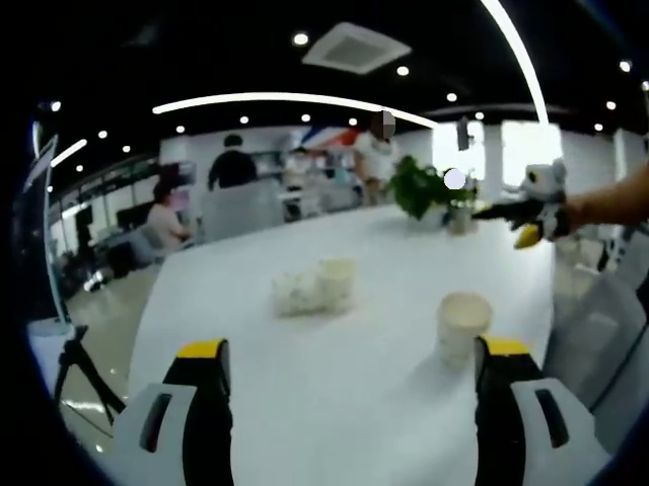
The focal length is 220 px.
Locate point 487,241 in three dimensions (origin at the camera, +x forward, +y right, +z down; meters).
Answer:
(0.708, 0.543, -0.029)

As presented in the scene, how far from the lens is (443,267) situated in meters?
0.54

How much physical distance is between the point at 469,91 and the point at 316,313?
16.470 ft

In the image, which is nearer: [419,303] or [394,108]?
[419,303]

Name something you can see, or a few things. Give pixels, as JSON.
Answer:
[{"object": "cup", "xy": [461, 325]}]

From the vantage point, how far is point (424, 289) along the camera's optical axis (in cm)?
45.0

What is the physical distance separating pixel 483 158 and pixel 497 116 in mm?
1231

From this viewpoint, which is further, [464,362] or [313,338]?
[313,338]

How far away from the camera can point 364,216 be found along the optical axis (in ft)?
4.03

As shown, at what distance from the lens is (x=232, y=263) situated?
0.67 meters

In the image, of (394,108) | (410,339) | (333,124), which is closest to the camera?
(410,339)

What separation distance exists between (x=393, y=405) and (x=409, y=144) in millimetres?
6960

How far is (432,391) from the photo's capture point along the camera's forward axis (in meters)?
0.21

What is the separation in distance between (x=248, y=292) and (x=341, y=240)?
0.43 meters

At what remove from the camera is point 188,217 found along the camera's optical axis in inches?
93.50

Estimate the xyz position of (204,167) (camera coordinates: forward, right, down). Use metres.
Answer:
(3.828, -3.189, -1.829)

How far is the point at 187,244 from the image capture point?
1.75 m

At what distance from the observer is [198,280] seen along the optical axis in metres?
0.54
